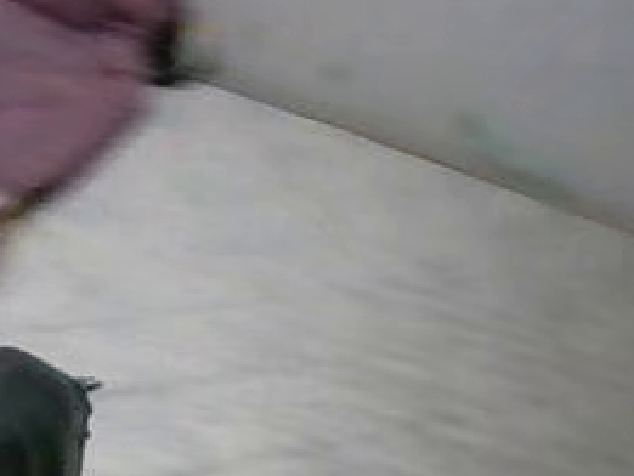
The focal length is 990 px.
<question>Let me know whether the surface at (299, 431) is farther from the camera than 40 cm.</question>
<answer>yes</answer>
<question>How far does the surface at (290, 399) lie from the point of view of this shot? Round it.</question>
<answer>around 76 cm</answer>
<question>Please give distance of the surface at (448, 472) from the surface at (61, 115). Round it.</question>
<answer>around 55 cm</answer>
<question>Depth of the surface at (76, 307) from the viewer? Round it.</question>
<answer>around 78 cm</answer>
